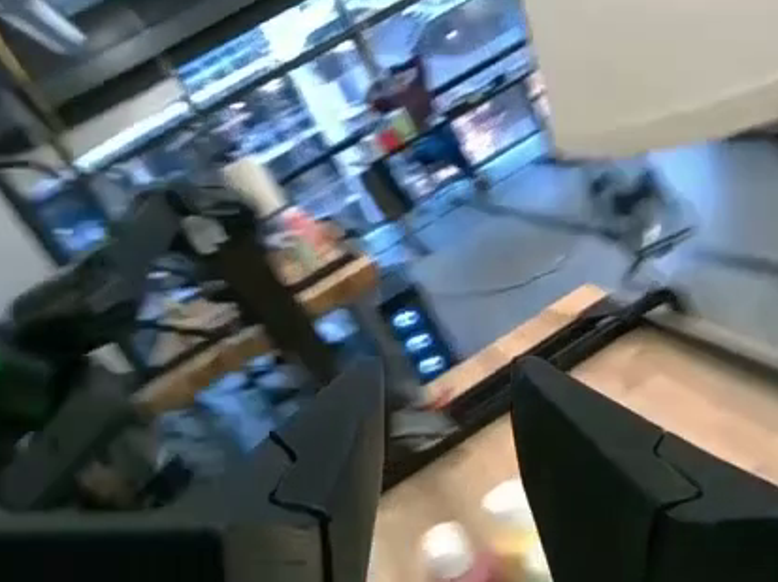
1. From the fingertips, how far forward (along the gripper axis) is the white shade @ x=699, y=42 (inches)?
about 5.8 inches
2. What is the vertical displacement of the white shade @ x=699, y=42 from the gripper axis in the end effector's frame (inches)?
up: 2.4 inches
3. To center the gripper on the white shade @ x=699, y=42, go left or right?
right
